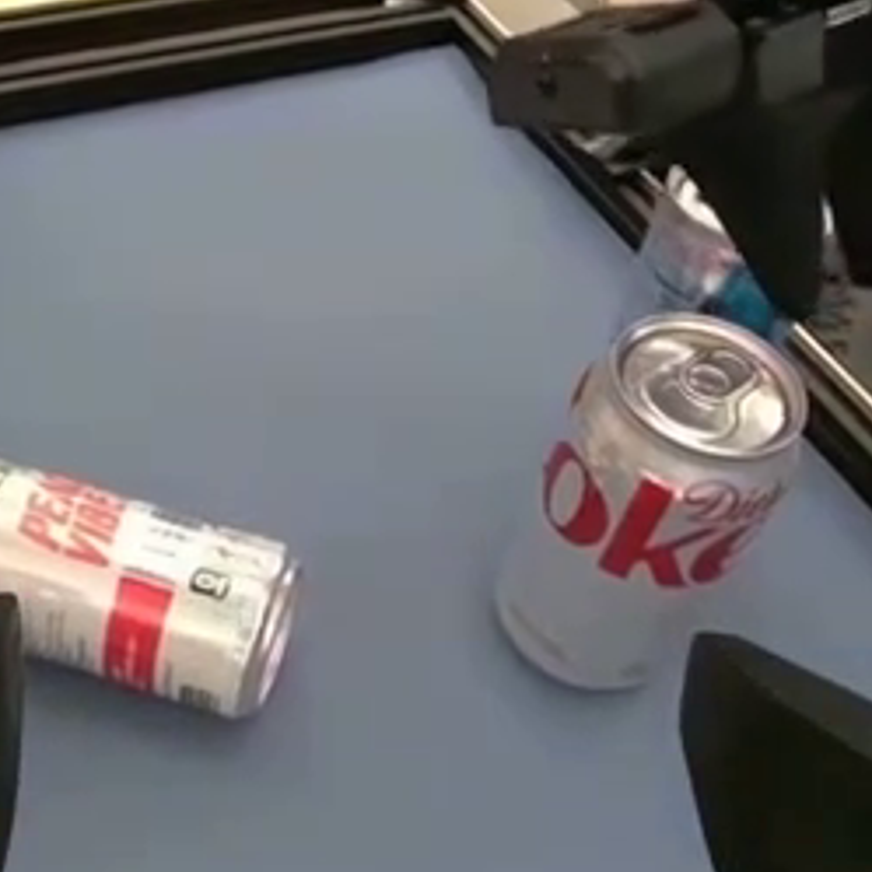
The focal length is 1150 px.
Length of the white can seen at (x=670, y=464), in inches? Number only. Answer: 4.9
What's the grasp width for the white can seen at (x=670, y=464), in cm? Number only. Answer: 5.9
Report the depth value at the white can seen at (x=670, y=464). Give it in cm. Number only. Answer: 30.4
